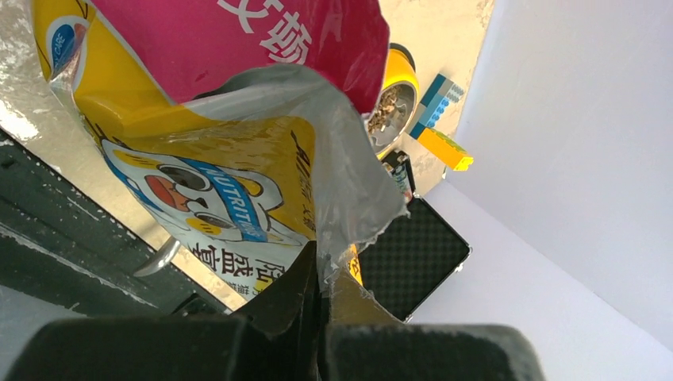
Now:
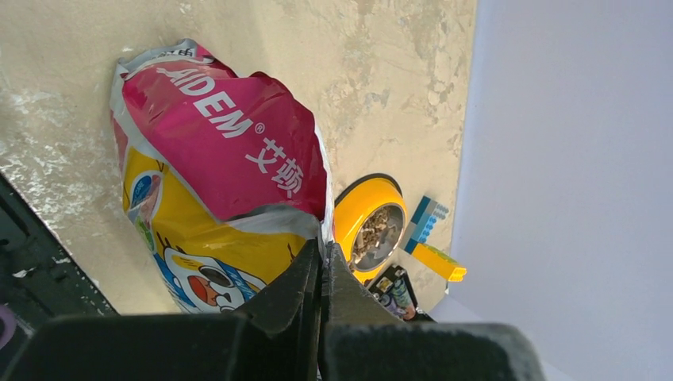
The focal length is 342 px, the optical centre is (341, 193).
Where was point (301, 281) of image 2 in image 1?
on the gripper
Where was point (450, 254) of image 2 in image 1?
[455, 140]
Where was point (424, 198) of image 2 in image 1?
[439, 76]
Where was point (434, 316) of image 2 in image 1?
[429, 200]
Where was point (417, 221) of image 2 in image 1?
[427, 103]
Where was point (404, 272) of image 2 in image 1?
[406, 158]
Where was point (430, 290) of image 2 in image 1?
[428, 174]
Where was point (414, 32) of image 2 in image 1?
out of view
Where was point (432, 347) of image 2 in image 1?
on the gripper
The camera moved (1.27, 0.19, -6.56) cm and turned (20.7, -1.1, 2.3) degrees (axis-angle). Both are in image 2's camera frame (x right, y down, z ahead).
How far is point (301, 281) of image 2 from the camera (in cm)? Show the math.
Same point in image 1: it moves with the camera, so can't triangulate
Depth by eye: about 9.8 cm
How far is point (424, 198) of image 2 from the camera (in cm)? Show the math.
Same point in image 1: (439, 76)
Lens distortion: small
Corrected for the turn = (439, 76) rotated by (-20.7, 1.1, -2.3) degrees = (438, 200)
Disparity in x = 438 - 424 = 14 px
Pixels from centre = 438 - 341 = 97 px
Depth = (focal length * move right - pixels from centre * move ahead) / disparity = (342 * 1.27 - 97 * (-6.56)) / 14 = (434.34 - (-636.32)) / 14 = 1070.66 / 14 = 76.5 cm
